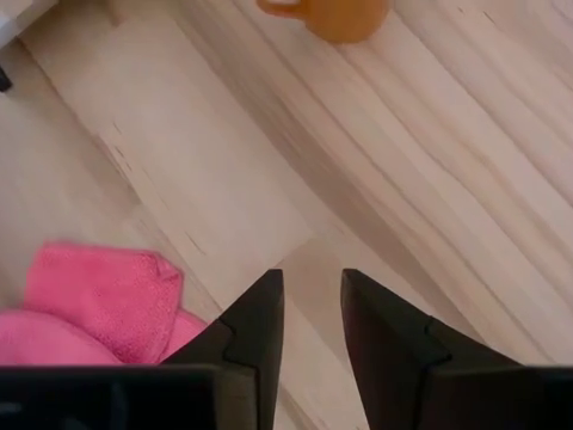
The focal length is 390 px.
what depth is pixel 505,137 at
Options: 14.6 centimeters | 3.5 centimeters | 30.0 centimeters | 7.1 centimeters
30.0 centimeters
What distance separates pixel 332,325 from the camera?
Options: 17.9 centimeters | 28.8 centimeters
28.8 centimeters
Are the camera and pixel 90,59 separated by more than 10 centimeters?
Options: No | Yes
Yes
I'd like the distance from the camera to pixel 156,186.
Options: 54.4 centimeters | 17.5 centimeters | 95.8 centimeters | 30.9 centimeters
30.9 centimeters
In three-dimensional space, how far apart are pixel 505,137 and pixel 156,186?
Options: 165.2 centimeters | 90.9 centimeters | 27.5 centimeters | 50.0 centimeters
27.5 centimeters
What's the camera depth reading for pixel 512,294?
Options: 28.4 centimeters | 55.9 centimeters
28.4 centimeters
How far is it from pixel 332,325 over to pixel 362,99?
Options: 17.7 centimeters | 29.7 centimeters | 49.8 centimeters | 10.5 centimeters
17.7 centimeters
